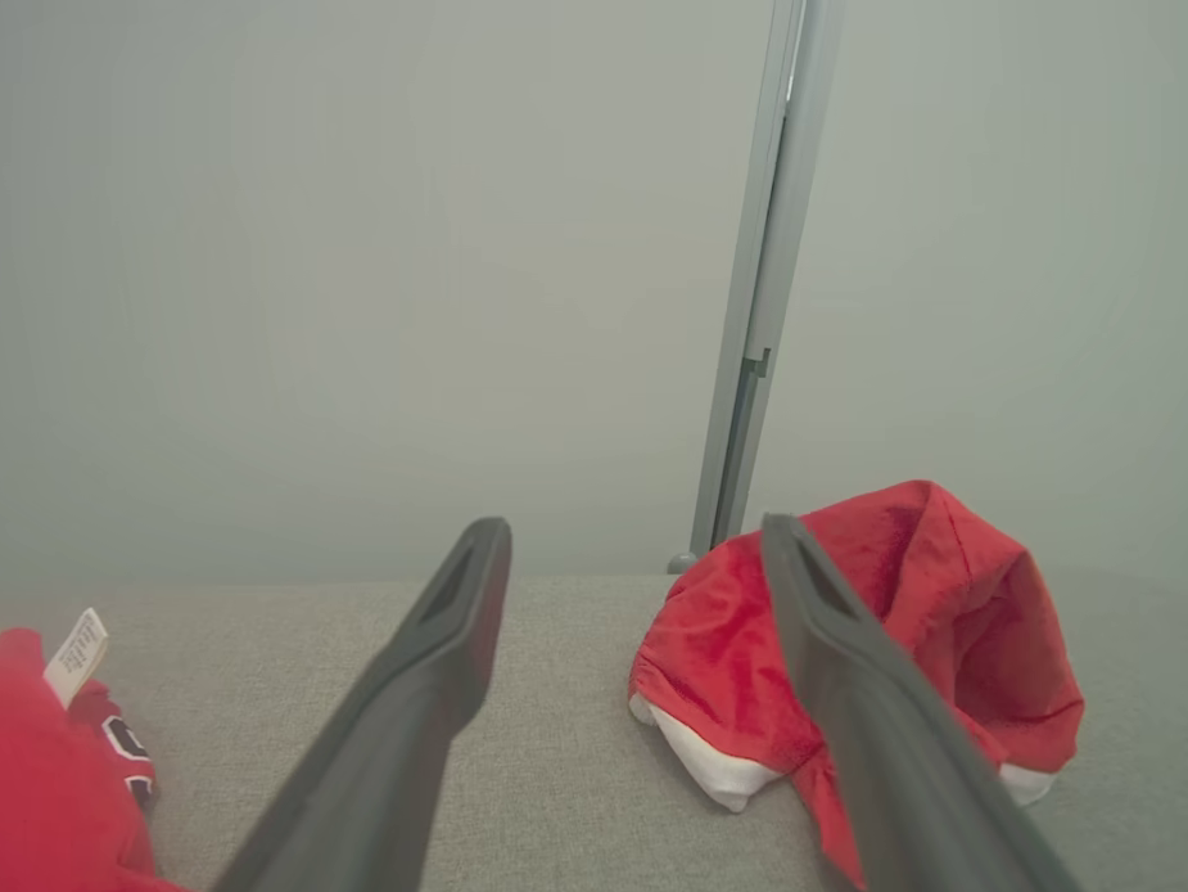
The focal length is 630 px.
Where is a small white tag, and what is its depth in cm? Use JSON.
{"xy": [77, 657], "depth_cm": 22.7}
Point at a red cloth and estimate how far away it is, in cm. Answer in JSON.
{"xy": [939, 573], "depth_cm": 25.3}
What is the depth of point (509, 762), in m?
0.276
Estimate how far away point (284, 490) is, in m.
0.627
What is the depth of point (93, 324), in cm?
52.9
